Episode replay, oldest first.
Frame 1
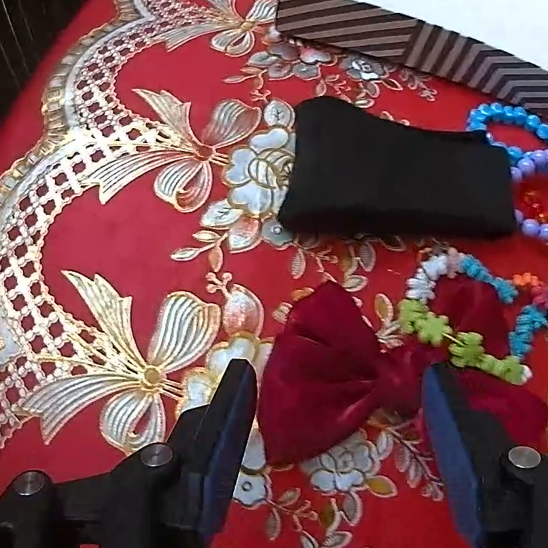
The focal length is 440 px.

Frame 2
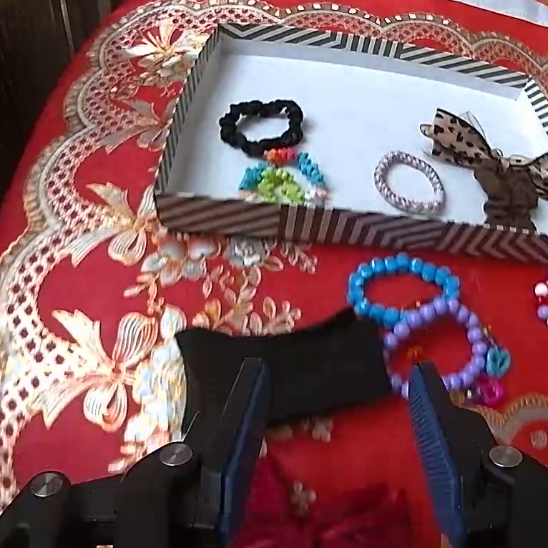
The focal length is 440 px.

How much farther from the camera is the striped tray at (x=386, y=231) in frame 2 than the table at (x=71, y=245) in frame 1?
109 millimeters.
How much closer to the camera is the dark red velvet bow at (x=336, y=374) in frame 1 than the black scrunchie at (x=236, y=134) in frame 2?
160 millimeters.
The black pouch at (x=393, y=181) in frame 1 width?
48 millimeters.
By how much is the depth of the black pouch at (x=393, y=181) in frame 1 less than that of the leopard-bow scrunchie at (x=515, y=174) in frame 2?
158 millimeters.
